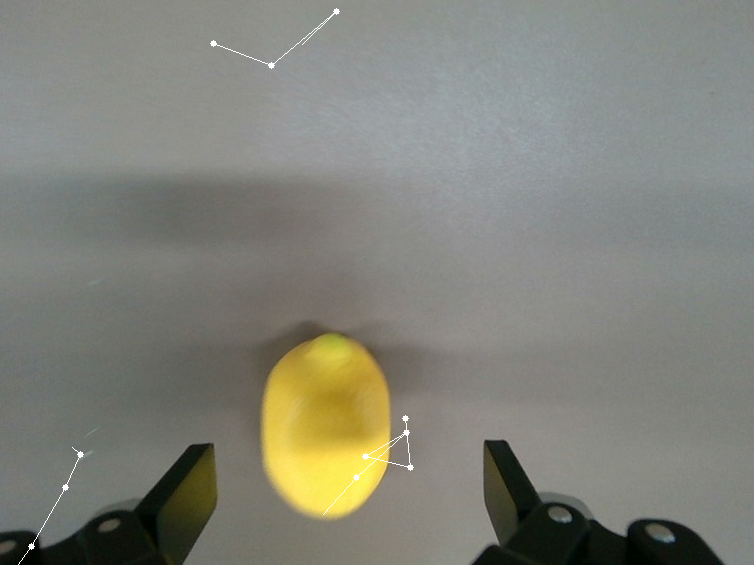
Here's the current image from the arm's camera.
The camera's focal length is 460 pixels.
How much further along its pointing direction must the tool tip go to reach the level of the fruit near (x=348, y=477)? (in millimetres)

37 millimeters

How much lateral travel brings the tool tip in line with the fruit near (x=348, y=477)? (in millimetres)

3 millimeters left

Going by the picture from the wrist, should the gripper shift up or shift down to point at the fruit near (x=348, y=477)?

down

